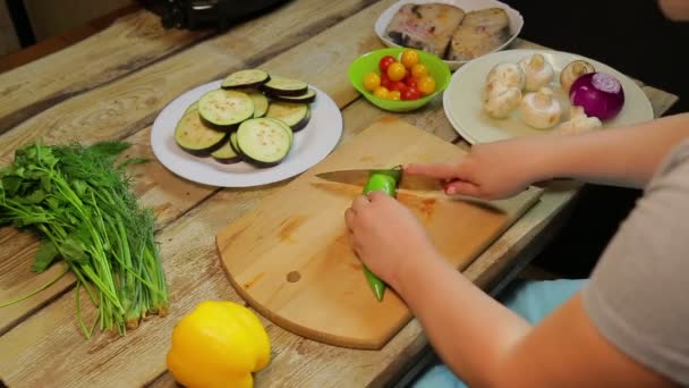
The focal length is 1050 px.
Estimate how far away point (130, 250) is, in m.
1.03
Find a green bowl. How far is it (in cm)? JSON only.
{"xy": [396, 52], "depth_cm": 129.4}
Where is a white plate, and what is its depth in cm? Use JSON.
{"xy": [511, 125], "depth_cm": 119.4}
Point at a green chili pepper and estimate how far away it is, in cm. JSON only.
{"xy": [390, 190], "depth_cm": 108.0}
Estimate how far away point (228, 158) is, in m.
1.15
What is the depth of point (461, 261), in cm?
103.2
